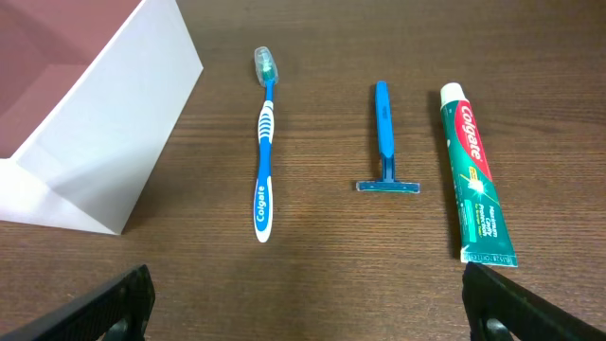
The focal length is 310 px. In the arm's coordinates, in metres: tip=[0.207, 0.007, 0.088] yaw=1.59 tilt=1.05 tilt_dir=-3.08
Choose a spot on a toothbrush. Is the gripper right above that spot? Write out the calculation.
Toothbrush: pixel (263, 142)
Where the gripper would land: (314, 330)
Offset right in the picture ≈ -0.037 m
Offset up in the picture ≈ 0.133 m
Picture right, in the arm's axes = (cos(yaw), sin(yaw)) = (cos(1.59), sin(1.59)) = (-0.019, 1.000)
Picture up, in the arm's axes = (-sin(yaw), cos(yaw)) = (-1.000, -0.019)
Move = offset right · picture right + offset up · picture up = -0.037 · (-0.019, 1.000) + 0.133 · (-1.000, -0.019) = (-0.132, -0.040) m
Goal = tip + move = (0.207, 0.007) + (-0.132, -0.040) = (0.075, -0.033) m
Length of the move = √((-0.132)² + (-0.040)²) = 0.138 m
Lined up (within 0.02 m)? 0.138 ≥ 0.02, so no
